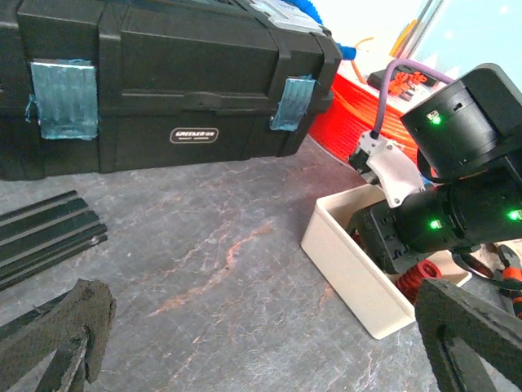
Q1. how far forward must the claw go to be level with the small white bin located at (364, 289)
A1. Roughly 170 mm.

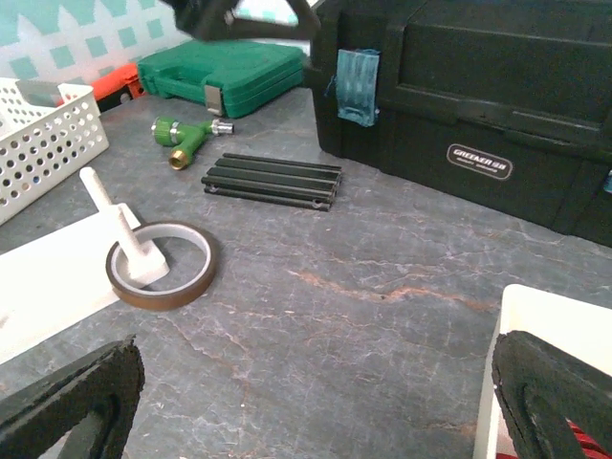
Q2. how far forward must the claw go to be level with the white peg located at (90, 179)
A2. Roughly 259 mm.

